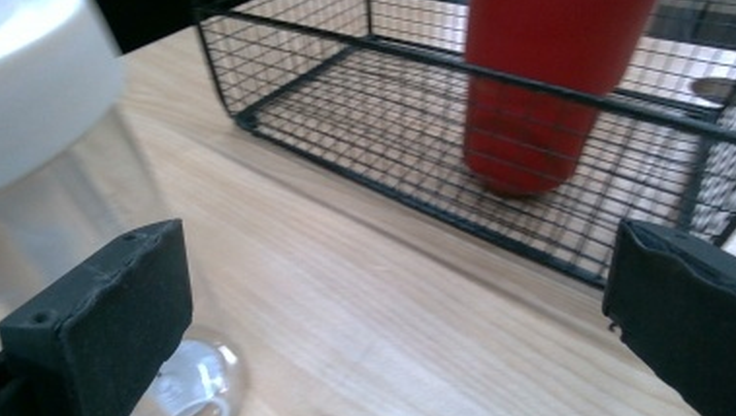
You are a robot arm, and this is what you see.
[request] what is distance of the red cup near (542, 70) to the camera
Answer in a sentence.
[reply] The depth of the red cup near (542, 70) is 0.191 metres.
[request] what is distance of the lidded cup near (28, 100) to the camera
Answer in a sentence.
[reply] The depth of the lidded cup near (28, 100) is 0.074 metres.
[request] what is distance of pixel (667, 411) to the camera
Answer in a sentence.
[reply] The depth of pixel (667, 411) is 0.176 metres.
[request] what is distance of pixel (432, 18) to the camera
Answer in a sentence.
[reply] The depth of pixel (432, 18) is 0.505 metres.
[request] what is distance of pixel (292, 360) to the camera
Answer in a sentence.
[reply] The depth of pixel (292, 360) is 0.203 metres.
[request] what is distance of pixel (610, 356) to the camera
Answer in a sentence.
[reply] The depth of pixel (610, 356) is 0.194 metres.
